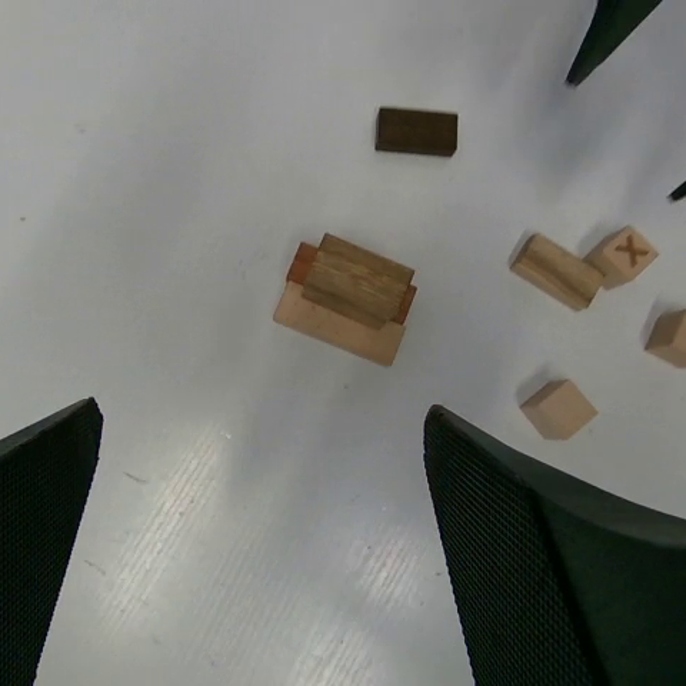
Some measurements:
Q1. Say whether the brown wood block @ (418, 132) is left of the gripper. Yes or no?
A1. no

Q2. What's the along-axis gap between the gripper tips and the tan block @ (558, 410), in centimetres?
A2. ~12.5 centimeters

Q3. Looking at the gripper, is the tan block @ (558, 410) off to its left or its right?
A3. right

